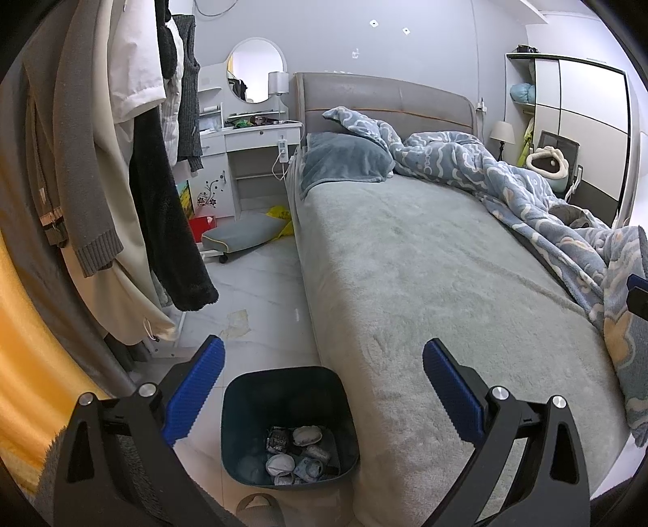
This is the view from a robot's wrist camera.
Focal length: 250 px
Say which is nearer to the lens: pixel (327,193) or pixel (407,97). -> pixel (327,193)
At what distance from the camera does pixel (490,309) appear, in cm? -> 33.1
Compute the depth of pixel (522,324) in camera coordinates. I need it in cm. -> 29.5
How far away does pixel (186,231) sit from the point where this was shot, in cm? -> 49.1
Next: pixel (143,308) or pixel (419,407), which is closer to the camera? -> pixel (419,407)
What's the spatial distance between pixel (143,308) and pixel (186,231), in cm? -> 19.7
